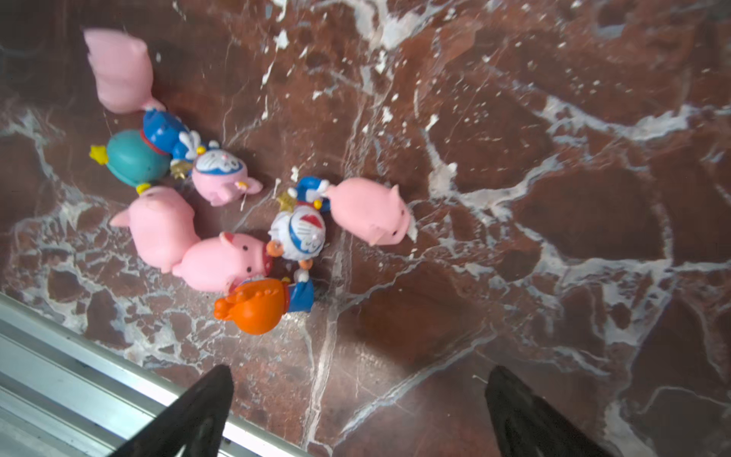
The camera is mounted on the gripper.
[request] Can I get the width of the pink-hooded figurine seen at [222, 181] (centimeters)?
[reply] about 3.1 centimeters
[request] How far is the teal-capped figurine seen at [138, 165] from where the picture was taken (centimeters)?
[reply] about 14.8 centimeters
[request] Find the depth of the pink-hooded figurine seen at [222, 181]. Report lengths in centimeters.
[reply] about 14.2 centimeters
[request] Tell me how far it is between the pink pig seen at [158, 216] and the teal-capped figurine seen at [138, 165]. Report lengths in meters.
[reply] about 0.031 meters
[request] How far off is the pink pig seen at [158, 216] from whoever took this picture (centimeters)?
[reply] about 14.5 centimeters
